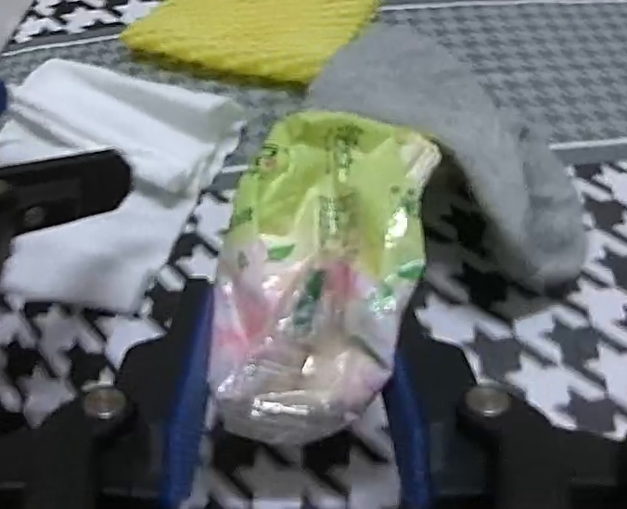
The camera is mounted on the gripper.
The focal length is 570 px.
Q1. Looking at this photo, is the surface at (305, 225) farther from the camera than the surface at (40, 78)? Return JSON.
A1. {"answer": false}

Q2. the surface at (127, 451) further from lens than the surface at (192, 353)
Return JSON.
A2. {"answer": false}

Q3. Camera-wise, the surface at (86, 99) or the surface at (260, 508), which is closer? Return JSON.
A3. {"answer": "surface at (260, 508)"}

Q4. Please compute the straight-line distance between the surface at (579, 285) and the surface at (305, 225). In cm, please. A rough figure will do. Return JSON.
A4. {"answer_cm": 10}

